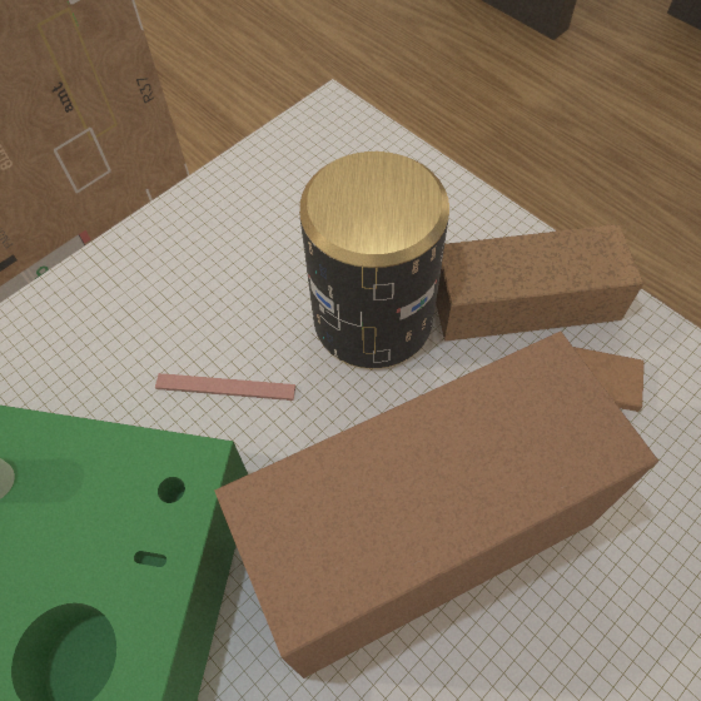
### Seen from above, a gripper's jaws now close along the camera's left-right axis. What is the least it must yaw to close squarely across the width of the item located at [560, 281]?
85 degrees

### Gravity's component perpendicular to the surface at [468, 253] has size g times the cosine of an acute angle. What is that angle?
0 degrees

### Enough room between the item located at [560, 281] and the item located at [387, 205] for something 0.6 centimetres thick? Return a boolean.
false

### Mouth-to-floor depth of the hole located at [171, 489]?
2.3 centimetres

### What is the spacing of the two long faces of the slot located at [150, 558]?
0.5 centimetres

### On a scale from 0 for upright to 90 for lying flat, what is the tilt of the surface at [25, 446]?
90 degrees

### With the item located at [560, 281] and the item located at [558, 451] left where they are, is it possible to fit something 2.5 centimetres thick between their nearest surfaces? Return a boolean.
true

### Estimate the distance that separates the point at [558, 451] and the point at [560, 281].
14.1 centimetres

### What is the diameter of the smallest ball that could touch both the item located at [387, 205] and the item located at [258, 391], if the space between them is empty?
2.9 centimetres

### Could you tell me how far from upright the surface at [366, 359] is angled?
0 degrees

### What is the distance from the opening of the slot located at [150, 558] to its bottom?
0.9 centimetres

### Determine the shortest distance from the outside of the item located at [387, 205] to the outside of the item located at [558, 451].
6.0 centimetres

